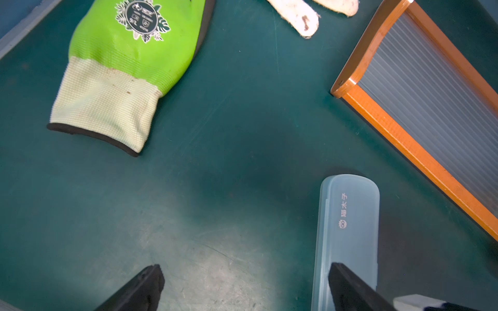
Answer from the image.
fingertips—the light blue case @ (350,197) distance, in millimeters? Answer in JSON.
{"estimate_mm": 163}
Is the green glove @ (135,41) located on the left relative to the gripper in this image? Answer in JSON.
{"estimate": true}
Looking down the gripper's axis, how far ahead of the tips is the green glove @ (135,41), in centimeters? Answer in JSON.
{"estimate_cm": 13.6}
